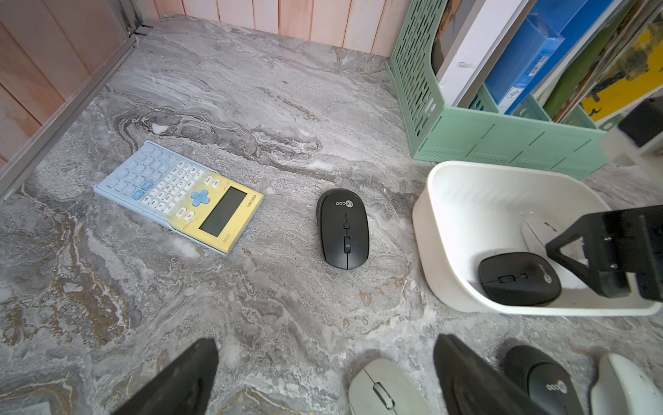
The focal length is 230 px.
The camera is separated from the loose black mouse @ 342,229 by 25.7 centimeters.
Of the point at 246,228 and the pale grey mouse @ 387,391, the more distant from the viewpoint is the point at 246,228.
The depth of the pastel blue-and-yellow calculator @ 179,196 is 25.7 centimeters.
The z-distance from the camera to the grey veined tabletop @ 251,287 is 23.9 centimeters.
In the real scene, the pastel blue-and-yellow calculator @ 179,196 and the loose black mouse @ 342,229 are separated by 18.3 centimeters, point to point.
